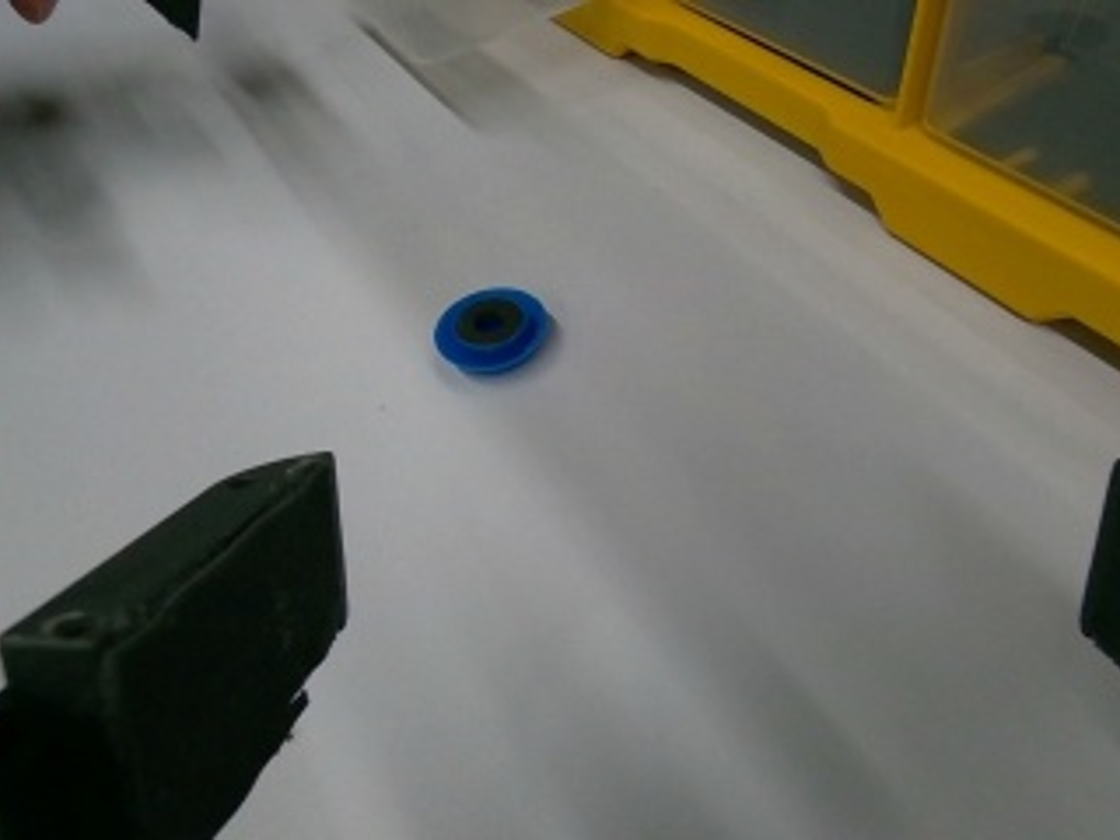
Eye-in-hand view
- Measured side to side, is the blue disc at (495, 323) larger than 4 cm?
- no
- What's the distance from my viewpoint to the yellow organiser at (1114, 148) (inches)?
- 6.8 in
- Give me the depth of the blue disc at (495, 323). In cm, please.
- 20.1 cm
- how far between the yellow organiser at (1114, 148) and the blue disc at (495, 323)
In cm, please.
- 15.3 cm
